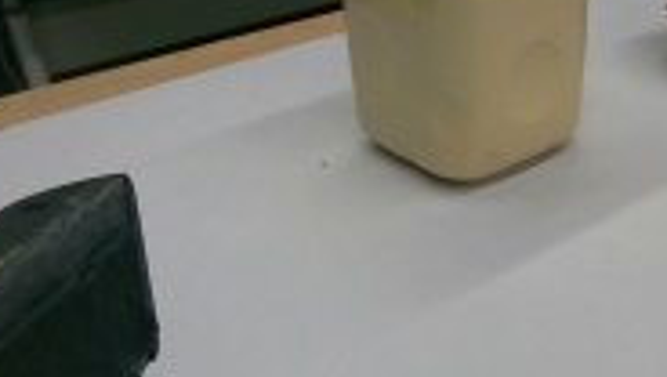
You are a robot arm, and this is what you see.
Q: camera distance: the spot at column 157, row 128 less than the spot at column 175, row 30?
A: Yes
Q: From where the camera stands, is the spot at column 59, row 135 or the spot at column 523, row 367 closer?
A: The spot at column 523, row 367
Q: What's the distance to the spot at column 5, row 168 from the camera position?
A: 0.39 meters
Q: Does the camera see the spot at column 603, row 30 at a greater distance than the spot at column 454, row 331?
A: Yes
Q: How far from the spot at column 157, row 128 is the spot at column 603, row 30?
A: 0.27 meters
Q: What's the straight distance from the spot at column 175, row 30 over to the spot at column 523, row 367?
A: 1.77 meters
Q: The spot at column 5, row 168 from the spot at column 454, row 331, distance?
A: 0.24 meters
